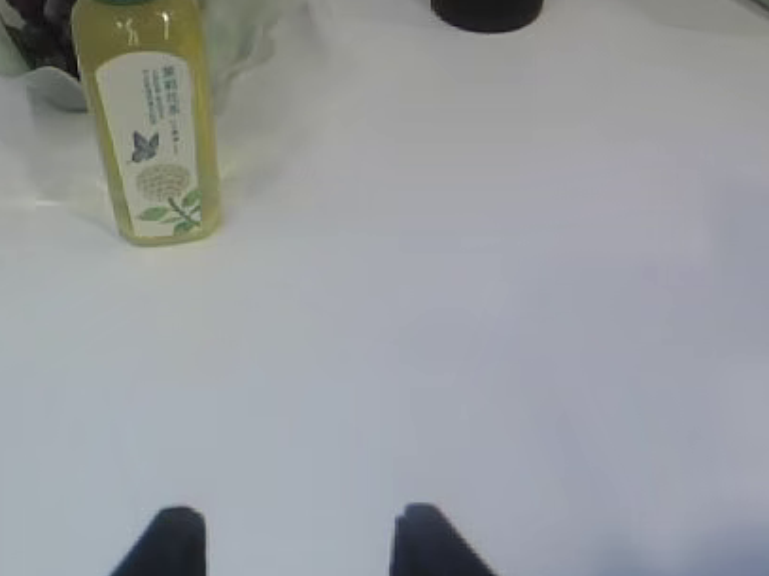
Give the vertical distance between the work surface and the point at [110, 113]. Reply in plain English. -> The point at [110, 113] is 3.6 inches above the work surface.
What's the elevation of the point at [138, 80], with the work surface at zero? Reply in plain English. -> Measured up from the work surface, the point at [138, 80] is at 4.4 inches.
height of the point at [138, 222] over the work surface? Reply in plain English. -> Measured up from the work surface, the point at [138, 222] is at 0.7 inches.
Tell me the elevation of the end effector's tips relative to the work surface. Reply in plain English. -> The fingertips are 10.3 inches off the work surface.
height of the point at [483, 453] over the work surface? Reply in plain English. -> The point at [483, 453] is 0.0 inches above the work surface.
